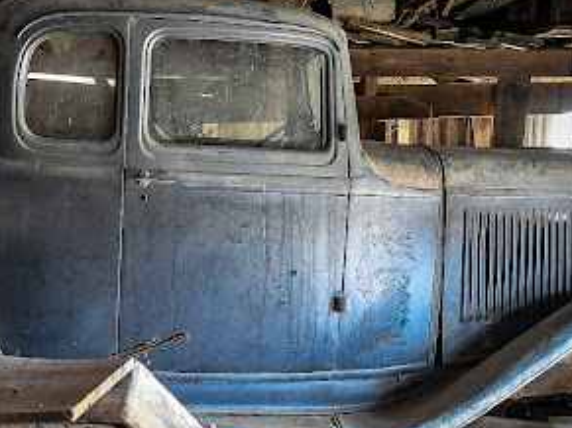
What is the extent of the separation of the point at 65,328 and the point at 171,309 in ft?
1.48

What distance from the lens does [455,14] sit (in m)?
7.69

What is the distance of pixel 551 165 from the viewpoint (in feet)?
15.6

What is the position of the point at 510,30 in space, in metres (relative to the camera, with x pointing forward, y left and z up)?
(7.24, -1.63, 1.34)

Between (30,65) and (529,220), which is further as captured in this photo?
(529,220)

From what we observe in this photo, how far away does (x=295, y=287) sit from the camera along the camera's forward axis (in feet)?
13.5

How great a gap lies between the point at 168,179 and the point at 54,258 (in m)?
0.58

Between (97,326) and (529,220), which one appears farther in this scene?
(529,220)

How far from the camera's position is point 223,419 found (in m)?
3.98

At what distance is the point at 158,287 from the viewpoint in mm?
3977

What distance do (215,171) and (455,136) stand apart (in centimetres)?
892

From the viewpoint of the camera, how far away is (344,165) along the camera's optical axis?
13.6 feet

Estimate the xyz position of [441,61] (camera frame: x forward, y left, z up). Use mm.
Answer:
(6923, -1089, 1073)

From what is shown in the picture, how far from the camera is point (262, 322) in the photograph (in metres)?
4.09

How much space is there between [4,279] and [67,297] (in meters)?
0.27

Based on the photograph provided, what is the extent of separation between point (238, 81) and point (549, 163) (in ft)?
5.55

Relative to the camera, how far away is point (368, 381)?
14.1ft

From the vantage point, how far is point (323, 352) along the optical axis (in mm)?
4194

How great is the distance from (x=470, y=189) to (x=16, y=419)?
9.49 feet

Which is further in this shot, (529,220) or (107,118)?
(529,220)

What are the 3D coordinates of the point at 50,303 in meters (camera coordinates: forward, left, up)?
(3.89, 0.98, -0.37)
